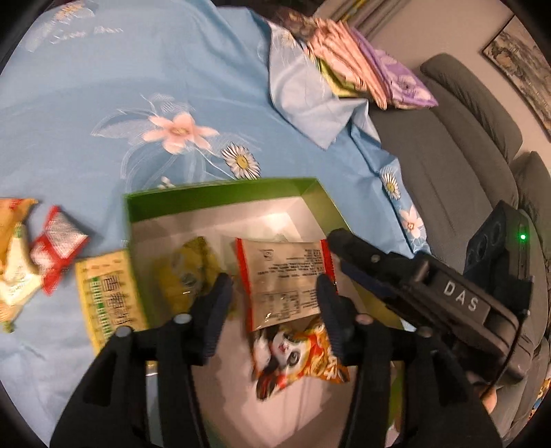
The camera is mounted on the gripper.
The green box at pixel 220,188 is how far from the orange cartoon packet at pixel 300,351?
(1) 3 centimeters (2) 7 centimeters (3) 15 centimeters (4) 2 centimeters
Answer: 3
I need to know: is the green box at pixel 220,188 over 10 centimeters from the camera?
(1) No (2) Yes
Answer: 2
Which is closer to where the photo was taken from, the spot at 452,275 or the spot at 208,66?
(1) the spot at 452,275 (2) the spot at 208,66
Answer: 1
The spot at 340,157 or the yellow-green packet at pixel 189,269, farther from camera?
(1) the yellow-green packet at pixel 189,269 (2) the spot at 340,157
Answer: 2
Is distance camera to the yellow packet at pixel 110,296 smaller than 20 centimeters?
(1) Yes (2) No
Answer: 1
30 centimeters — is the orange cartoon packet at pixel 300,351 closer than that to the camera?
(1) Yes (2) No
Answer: 1
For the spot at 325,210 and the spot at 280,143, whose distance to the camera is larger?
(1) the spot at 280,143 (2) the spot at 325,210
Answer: 1
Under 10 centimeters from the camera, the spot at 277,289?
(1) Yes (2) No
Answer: 2
